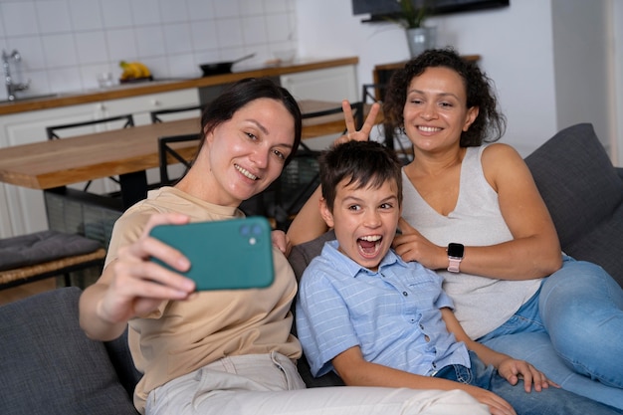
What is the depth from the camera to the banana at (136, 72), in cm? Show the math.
Edges: (120, 77), (152, 75)
True size across the line of sight ≈ 21.7 cm
Size in the image = sqrt((152 - 120)^2 + (77 - 75)^2) = 32 px
Focal length ≈ 810 px
Depth = focal length * true size / size in the image = 810 * 21.7 / 32 = 549.3 cm
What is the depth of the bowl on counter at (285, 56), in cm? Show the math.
Edges: (273, 57), (296, 54)
True size across the line of sight ≈ 16.8 cm
Size in the image = sqrt((296 - 273)^2 + (57 - 54)^2) = 23 px
Depth = focal length * true size / size in the image = 810 * 16.8 / 23 = 591.7 cm
